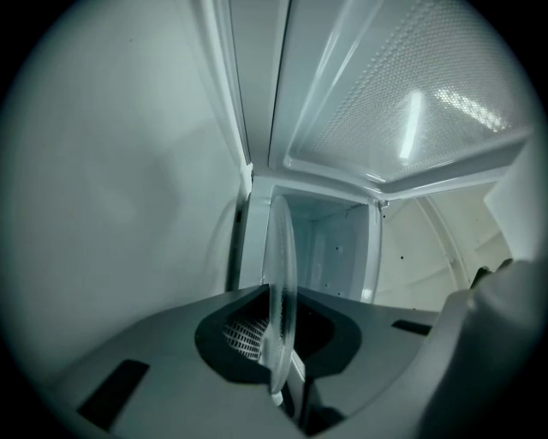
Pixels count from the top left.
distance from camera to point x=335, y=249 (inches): 12.3
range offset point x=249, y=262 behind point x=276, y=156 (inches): 1.4
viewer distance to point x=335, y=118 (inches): 2.9
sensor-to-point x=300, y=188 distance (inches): 7.2
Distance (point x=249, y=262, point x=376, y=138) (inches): 7.4
